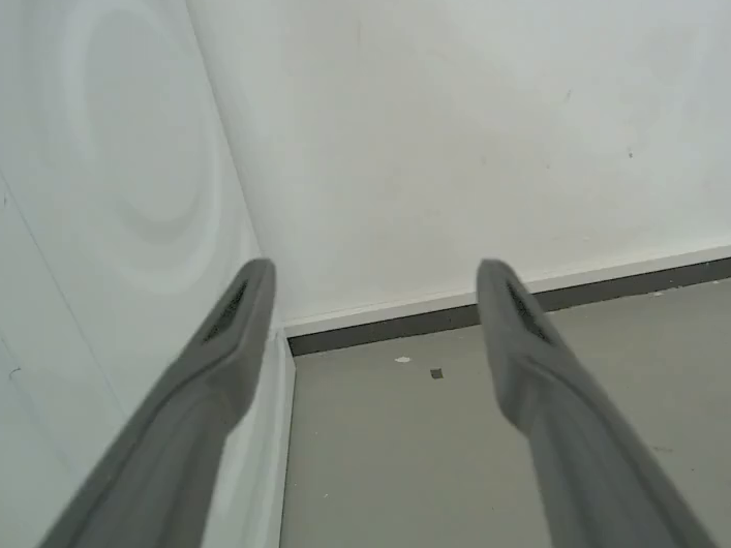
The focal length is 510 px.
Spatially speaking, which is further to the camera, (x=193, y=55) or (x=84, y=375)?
(x=193, y=55)

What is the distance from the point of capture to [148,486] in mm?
64

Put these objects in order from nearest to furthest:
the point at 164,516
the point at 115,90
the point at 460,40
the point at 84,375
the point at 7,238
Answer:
the point at 164,516
the point at 7,238
the point at 84,375
the point at 115,90
the point at 460,40

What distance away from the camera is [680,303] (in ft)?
2.684

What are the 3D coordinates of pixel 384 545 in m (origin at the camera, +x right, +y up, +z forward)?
(0.020, -0.300, 0.576)

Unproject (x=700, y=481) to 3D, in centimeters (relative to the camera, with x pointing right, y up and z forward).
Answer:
(37.2, -23.1, 56.8)

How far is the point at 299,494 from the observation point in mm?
646

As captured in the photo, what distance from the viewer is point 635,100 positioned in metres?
0.699

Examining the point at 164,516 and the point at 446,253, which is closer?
the point at 164,516

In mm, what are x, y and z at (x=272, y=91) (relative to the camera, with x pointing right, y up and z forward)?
(-124, 243, 663)

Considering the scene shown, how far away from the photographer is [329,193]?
0.736 meters

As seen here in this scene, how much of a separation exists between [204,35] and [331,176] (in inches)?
9.62

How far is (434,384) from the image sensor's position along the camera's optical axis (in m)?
0.768

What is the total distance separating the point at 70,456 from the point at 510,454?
52.6 centimetres

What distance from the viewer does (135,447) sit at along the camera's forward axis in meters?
0.068

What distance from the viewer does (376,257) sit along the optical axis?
79.1 centimetres

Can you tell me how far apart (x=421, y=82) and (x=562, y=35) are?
0.195 meters

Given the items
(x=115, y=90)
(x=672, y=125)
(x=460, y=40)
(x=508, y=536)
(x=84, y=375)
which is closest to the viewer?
(x=84, y=375)

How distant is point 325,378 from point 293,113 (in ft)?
1.339

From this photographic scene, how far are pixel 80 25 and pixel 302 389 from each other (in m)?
0.592

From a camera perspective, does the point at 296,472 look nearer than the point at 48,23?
No

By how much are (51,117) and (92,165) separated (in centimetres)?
4.2

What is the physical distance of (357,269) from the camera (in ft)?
2.618
